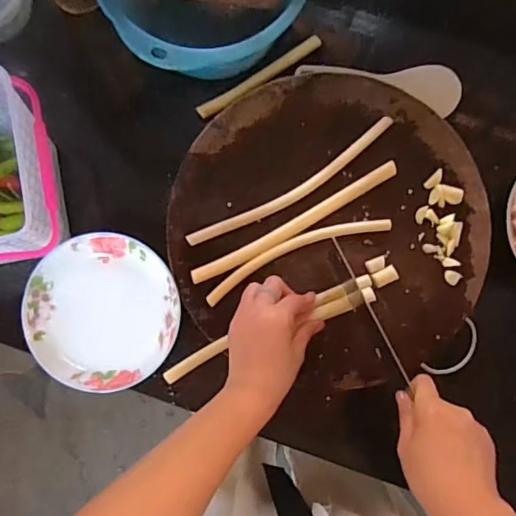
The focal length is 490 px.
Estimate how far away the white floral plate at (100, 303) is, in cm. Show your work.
Edge pixels: (100, 232), (100, 393)
True size ≈ 18.6 cm
Size in pixels = 393 - 232 = 161 px
Depth = focal length × true size / size in pixels = 490 × 18.6 / 161 = 56.6 cm
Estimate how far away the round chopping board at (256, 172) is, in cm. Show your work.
Edge pixels: (166, 222), (490, 222)
True size ≈ 36.4 cm
Size in pixels = 490 - 166 = 324 px
Depth = focal length × true size / size in pixels = 490 × 36.4 / 324 = 55.0 cm
